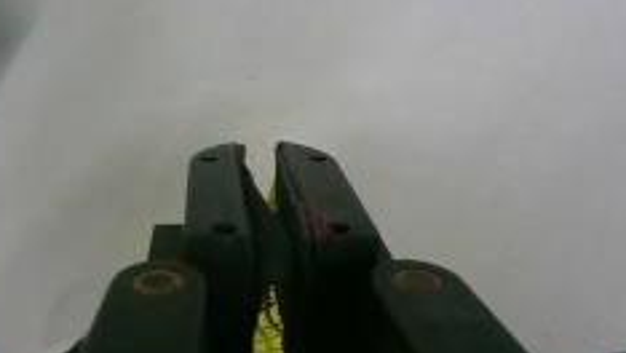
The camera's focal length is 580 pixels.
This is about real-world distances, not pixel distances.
distance from pixel [563, 129] to pixel [172, 49]: 9.0 centimetres
pixel [544, 199] camera depth: 14.5 centimetres
pixel [172, 49] depth (from camera): 12.8 centimetres
deeper object, pixel [563, 129] vs pixel [389, 287]: Pixel [563, 129]
sensor-to-pixel [600, 258] distance: 14.9 centimetres
distance from camera to pixel [351, 306]: 8.1 centimetres
